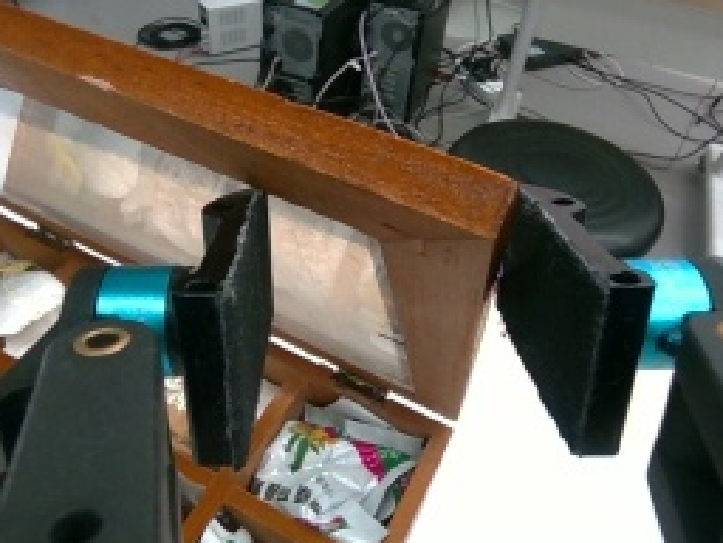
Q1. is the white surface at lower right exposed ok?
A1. No, it's blown out

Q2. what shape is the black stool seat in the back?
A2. It's round, like a flat disc.

Q3. How far does the spot at pixel (x=21, y=35) lie from the point of view of this shot, in meters?
A3. 0.147 m

Q4. Let me know the depth of the spot at pixel (x=362, y=117). Give it in meters.
A4. 1.672 m

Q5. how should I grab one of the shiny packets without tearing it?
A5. Pinch an edge gently, lift straight up

